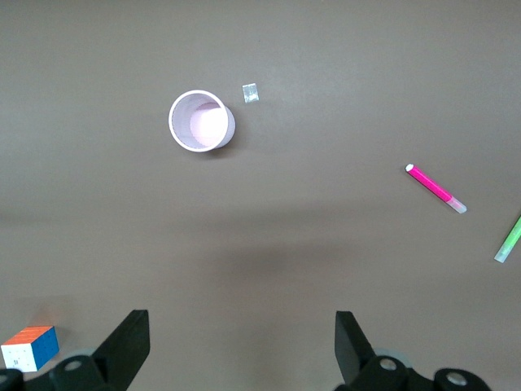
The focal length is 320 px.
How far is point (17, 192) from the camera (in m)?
0.611
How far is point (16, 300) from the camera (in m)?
0.659
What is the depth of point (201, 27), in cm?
52.9
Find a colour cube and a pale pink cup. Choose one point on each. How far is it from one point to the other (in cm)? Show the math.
Colour cube: pixel (32, 347), depth: about 61.0 cm
Pale pink cup: pixel (200, 122), depth: about 55.6 cm
Gap across the image: about 54.4 cm
Depth gap = 61.0 - 55.6 = 5.4 cm
Distance = sqrt(gap across the image^2 + depth gap^2) = sqrt(54.4^2 + 5.4^2) = 54.7 cm
